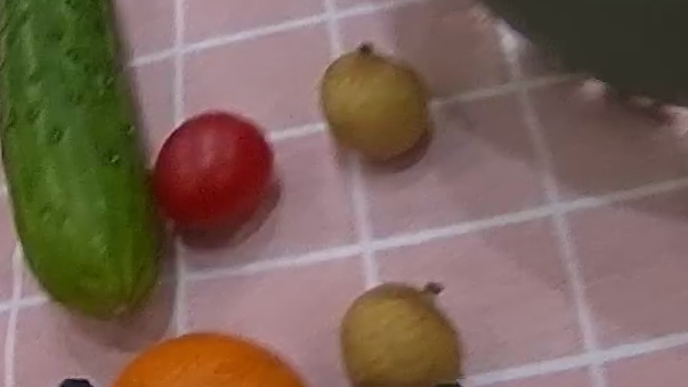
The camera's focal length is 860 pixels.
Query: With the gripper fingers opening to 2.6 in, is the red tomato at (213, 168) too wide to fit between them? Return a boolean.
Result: false
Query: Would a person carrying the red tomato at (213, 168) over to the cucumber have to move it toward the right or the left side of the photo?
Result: left
